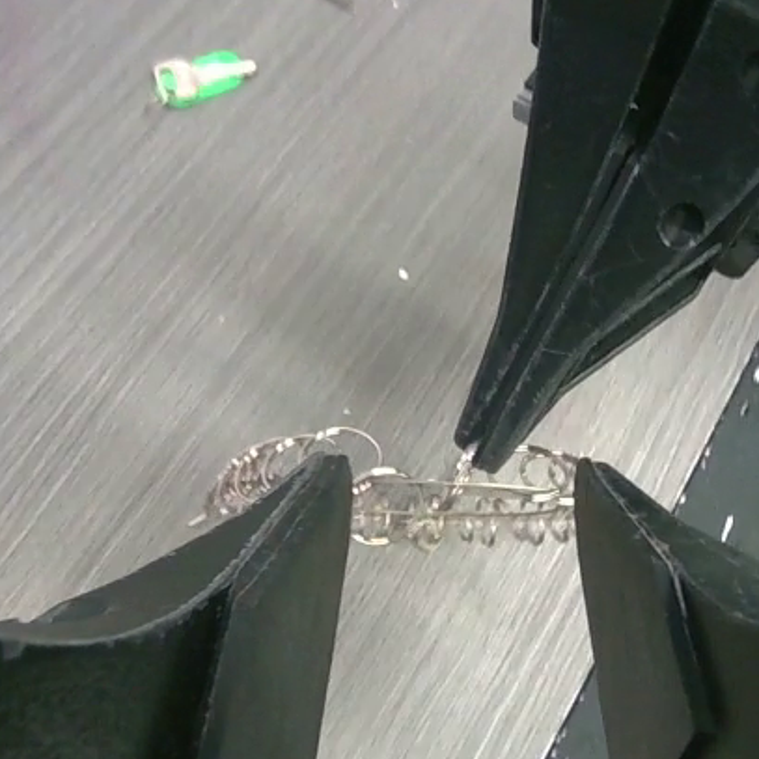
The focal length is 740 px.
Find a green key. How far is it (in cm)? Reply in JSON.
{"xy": [187, 82], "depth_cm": 39.1}
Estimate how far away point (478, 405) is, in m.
0.176
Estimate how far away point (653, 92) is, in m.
0.130
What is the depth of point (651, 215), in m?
0.140
